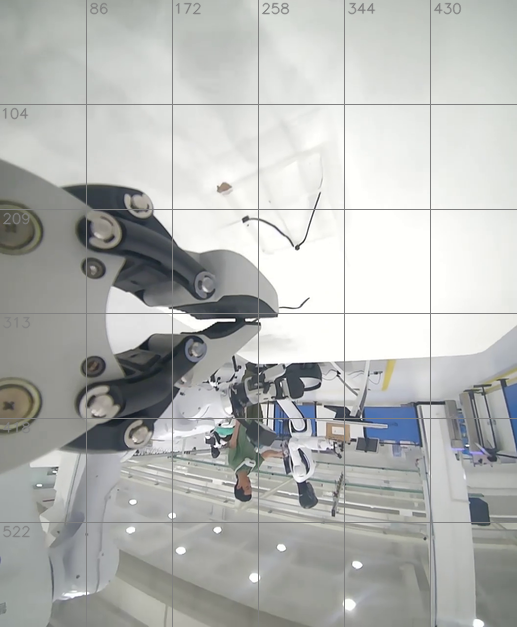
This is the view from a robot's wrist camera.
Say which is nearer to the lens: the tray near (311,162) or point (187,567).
The tray near (311,162), I think.

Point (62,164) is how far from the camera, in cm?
About 17.9 centimeters.

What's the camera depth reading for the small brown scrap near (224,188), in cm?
Depth: 19.6 centimeters.

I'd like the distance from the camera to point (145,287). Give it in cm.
Around 9.4 centimeters.

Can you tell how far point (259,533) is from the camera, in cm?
466.8 centimeters, roughly.

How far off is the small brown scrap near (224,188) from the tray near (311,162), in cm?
It's about 7.3 centimeters.

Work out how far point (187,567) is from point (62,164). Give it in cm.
That's roughly 602.8 centimeters.

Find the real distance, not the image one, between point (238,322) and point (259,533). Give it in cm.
637.6 centimeters or so.

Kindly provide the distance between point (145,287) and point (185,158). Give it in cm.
About 13.6 centimeters.

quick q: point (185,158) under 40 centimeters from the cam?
Yes.

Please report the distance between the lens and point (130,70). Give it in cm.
12.4 centimeters or so.

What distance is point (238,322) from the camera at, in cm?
Estimated at 12.1 centimeters.

